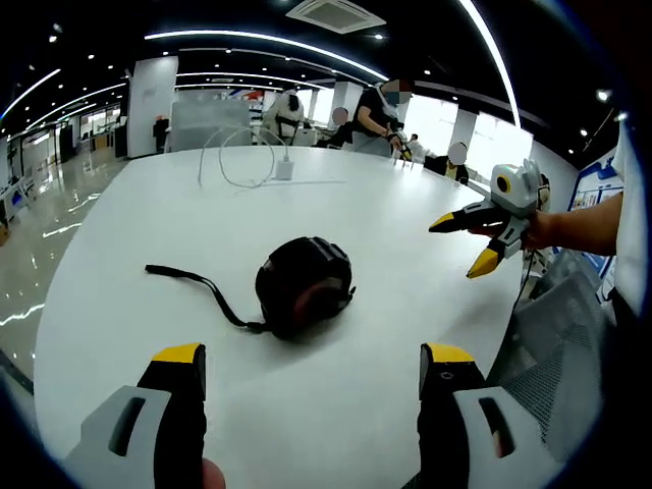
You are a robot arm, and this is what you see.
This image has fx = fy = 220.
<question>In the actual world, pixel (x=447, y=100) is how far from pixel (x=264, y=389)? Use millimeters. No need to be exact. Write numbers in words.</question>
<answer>six thousand two hundred sixty-three millimetres</answer>
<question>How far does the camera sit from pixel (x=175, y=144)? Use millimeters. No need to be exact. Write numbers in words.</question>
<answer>eight hundred thirty-one millimetres</answer>
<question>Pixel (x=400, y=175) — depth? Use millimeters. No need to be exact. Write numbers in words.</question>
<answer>one thousand thirty millimetres</answer>
